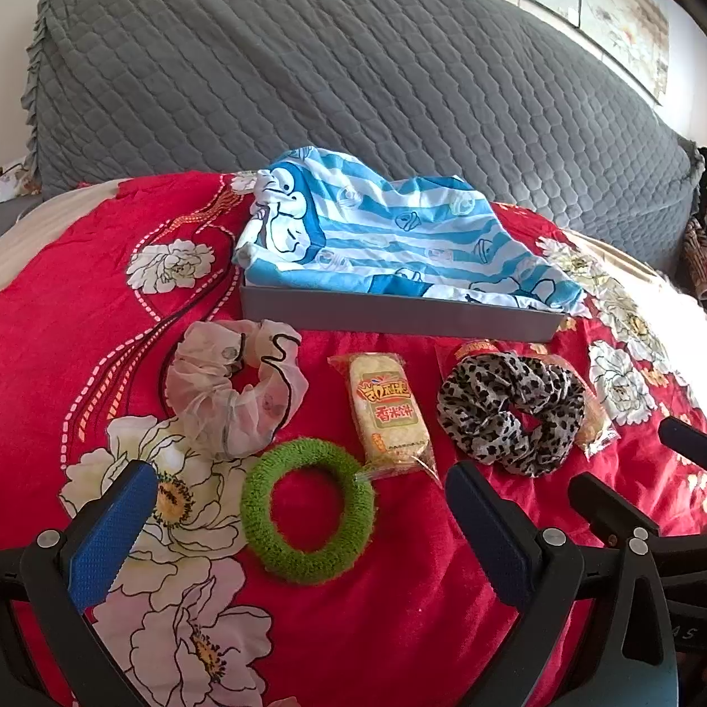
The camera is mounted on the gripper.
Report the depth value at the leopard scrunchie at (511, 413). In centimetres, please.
About 18.2 centimetres.

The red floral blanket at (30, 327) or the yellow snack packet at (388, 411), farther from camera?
The red floral blanket is the farther one.

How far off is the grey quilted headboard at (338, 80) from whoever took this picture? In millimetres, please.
483 millimetres or so.

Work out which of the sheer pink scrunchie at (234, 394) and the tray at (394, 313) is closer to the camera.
the sheer pink scrunchie

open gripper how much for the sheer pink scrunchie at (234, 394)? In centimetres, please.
Around 9.0 centimetres across.

